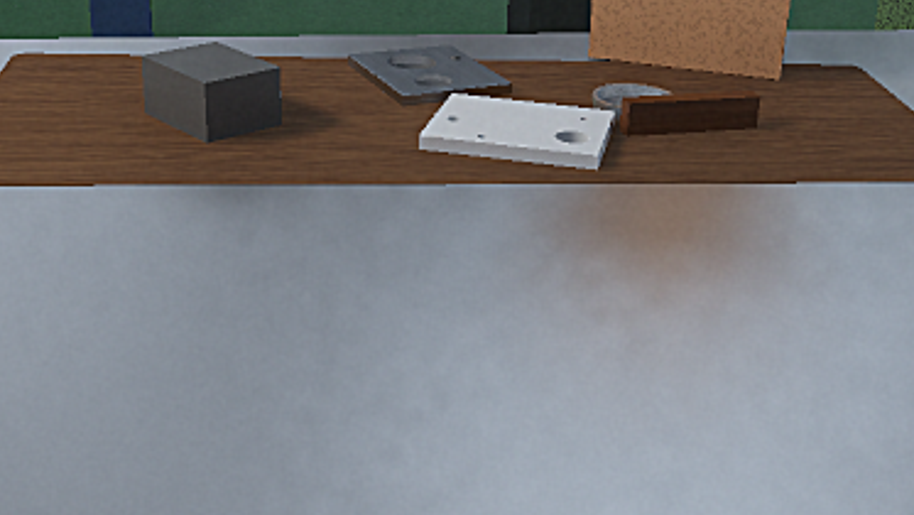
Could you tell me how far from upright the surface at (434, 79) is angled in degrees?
86°
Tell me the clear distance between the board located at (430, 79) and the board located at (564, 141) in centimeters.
1.2 cm
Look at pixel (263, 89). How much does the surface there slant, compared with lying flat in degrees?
90°
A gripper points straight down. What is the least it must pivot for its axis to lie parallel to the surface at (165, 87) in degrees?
0°
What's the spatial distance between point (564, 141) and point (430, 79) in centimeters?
14.9 cm
